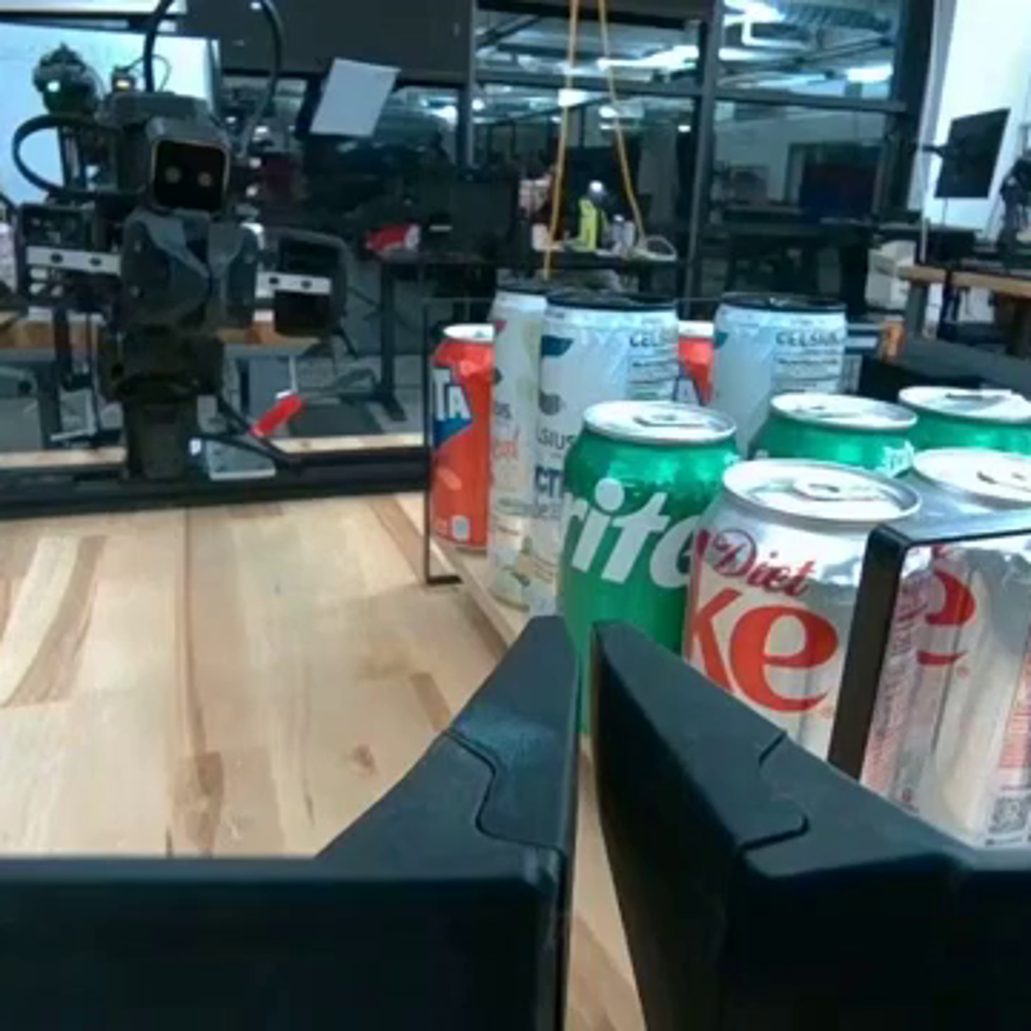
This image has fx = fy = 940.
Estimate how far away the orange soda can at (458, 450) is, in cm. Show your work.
Actual size ≈ 12.0 cm
Opposite edges: (456, 542), (463, 324)
Size in the image = √((463 - 456)² + (542 - 324)²) = 218 px
Depth = focal length × actual size / size in the image = 940 × 12.0 / 218 = 51.7 cm
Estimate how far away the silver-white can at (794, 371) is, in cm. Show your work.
Actual size ≈ 5.2 cm
Opposite edges: (713, 368), (839, 374)
Size in the image = √((839 - 713)² + (374 - 368)²) = 126 px
Depth = focal length × actual size / size in the image = 940 × 5.2 / 126 = 38.8 cm
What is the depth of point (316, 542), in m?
0.64
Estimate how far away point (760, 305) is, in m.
0.39
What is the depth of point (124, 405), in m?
0.69
